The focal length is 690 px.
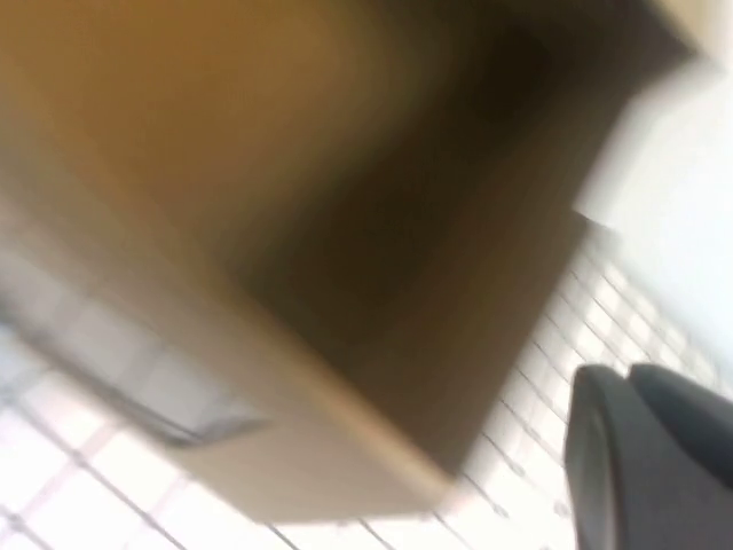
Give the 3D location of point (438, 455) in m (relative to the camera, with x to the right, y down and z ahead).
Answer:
(0.021, 0.045, 0.181)

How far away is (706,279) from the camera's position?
700 millimetres

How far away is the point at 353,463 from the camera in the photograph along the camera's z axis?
0.572ft

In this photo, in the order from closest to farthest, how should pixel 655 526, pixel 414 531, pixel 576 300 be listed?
pixel 655 526 < pixel 414 531 < pixel 576 300

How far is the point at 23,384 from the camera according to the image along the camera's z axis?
35.6 cm

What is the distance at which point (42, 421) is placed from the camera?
0.353 metres

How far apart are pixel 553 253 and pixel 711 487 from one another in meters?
0.155

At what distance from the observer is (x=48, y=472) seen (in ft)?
1.129

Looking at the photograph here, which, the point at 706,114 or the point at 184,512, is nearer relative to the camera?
the point at 184,512

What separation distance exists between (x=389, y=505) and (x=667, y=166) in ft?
1.857

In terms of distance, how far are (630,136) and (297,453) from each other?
55.8 cm

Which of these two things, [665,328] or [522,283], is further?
[665,328]

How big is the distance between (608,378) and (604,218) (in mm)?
641

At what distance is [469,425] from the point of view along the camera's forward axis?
18.4 cm

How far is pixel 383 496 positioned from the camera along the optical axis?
0.179m

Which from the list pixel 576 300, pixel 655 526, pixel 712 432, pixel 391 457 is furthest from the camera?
pixel 576 300

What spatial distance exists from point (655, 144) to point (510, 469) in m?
0.333

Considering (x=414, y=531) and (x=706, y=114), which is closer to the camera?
(x=414, y=531)

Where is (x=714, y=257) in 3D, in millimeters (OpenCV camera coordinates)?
(348, -25, 681)

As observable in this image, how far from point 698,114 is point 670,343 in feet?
0.782

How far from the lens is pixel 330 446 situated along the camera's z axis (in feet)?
0.572

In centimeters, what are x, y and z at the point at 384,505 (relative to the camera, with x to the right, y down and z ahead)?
(0.7, 5.9, 18.3)

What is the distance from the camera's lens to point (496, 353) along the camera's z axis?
204 mm
